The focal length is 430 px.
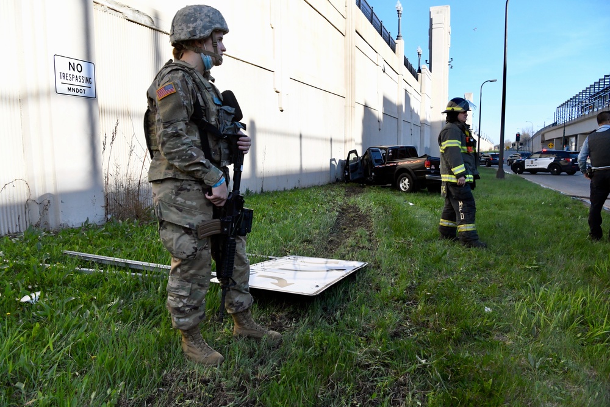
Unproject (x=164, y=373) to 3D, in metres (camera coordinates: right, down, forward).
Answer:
(-0.76, 0.91, 2.30)

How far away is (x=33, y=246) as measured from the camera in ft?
14.1

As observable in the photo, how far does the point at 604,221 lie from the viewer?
724cm

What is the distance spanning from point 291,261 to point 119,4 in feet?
16.6

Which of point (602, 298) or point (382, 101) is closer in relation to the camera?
point (602, 298)

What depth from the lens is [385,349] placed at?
2.68 meters

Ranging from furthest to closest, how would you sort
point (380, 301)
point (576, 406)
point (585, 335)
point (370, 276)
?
point (370, 276) > point (380, 301) > point (585, 335) > point (576, 406)

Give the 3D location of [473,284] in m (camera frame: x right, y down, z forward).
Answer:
(1.57, 0.75, 3.98)

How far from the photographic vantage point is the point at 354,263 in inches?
166

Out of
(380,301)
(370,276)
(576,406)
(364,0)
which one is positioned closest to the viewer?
(576,406)

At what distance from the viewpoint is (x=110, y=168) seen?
643 cm

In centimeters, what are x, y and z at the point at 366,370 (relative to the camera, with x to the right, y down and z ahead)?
(36, 97, 246)

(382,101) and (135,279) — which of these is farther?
(382,101)

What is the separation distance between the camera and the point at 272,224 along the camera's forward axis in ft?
21.1

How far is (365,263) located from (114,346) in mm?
2409

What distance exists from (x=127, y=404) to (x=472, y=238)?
14.9 feet

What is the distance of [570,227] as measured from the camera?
265 inches

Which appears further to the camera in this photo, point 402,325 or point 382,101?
point 382,101

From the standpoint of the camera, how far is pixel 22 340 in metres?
2.39

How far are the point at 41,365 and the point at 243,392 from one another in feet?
3.48

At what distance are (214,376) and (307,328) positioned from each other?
33.2 inches

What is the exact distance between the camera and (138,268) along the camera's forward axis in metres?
3.80

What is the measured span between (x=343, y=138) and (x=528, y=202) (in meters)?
9.23
